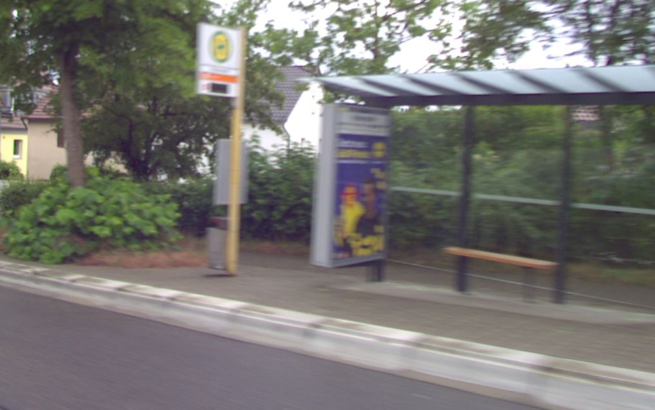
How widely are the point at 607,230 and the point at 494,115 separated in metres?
5.73

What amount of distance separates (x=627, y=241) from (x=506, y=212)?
2.24 metres

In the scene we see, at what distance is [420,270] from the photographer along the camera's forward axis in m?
11.1

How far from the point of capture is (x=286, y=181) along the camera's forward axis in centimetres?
1385

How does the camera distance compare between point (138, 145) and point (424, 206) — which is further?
point (138, 145)

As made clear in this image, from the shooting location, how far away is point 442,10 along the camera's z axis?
20328 millimetres

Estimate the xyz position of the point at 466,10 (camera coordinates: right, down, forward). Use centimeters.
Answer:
(392, -547, 2011)

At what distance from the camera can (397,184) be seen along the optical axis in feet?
31.7

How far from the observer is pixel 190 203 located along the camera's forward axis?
50.1 feet

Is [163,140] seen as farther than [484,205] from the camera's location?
Yes

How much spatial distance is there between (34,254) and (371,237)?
550cm

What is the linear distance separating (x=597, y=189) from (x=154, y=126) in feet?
37.3

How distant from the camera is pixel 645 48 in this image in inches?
443

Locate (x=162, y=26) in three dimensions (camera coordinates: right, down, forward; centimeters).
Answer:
(-315, -333, 1252)

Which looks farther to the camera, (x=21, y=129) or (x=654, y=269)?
(x=21, y=129)

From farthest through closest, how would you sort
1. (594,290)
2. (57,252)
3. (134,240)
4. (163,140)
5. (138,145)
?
(163,140) > (138,145) > (134,240) > (57,252) > (594,290)

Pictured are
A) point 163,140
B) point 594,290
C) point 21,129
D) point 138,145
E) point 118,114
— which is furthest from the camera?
point 21,129

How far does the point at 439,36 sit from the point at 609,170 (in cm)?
803

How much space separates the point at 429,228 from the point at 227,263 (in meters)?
4.12

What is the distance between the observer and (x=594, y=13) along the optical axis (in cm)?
1105

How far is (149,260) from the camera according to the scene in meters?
10.5

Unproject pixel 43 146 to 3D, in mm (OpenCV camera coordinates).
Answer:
(-16462, -3266, 37301)

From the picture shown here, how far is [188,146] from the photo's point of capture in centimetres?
2228
